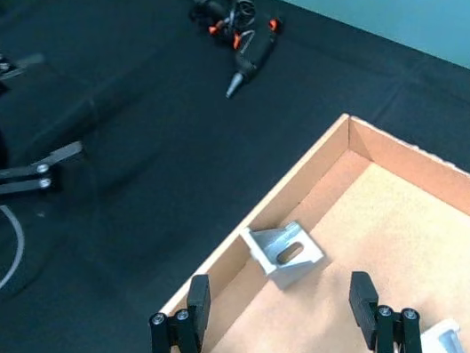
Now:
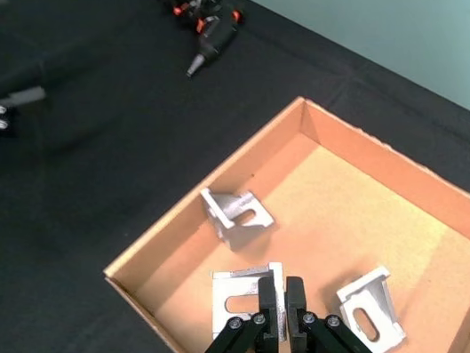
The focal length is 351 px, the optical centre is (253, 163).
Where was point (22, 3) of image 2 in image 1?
[74, 41]
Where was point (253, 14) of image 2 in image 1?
[292, 20]
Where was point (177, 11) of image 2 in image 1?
[212, 29]
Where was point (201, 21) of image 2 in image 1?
[237, 37]
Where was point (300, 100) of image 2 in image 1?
[345, 117]
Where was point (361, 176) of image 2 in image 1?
[422, 196]
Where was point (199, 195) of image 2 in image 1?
[239, 236]
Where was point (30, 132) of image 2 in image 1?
[85, 171]
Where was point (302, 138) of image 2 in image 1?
[352, 155]
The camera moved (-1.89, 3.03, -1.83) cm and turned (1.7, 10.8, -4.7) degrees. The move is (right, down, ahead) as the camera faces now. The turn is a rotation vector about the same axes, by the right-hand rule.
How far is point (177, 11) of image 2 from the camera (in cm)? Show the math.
In image 1: (212, 29)
Lens distortion: small
Corrected for the turn = (212, 29) rotated by (-1.7, -10.8, 4.7) degrees = (155, 30)
Parallax in x = 155 - 177 = -22 px
Pixels from centre = 155 - 253 = -98 px
Depth = (focal length * move right - pixels from centre * move ahead) / parallax = (351 * (-1.89) - (-98) * (-1.83)) / (-22) = (-663.39 - 179.34) / (-22) = -842.73 / (-22) = 38.3 cm
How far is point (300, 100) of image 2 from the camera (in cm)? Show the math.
In image 1: (345, 117)
Lens distortion: small
Corrected for the turn = (345, 117) rotated by (-1.7, -10.8, 4.7) degrees = (280, 134)
Parallax in y = 134 - 100 = 34 px
Pixels from centre = 134 - 163 = -29 px
Depth = (focal length * move down - pixels from centre * move ahead) / parallax = (351 * 3.03 - (-29) * (-1.83)) / 34 = (1063.53 - 53.07) / 34 = 1010.46 / 34 = 29.7 cm
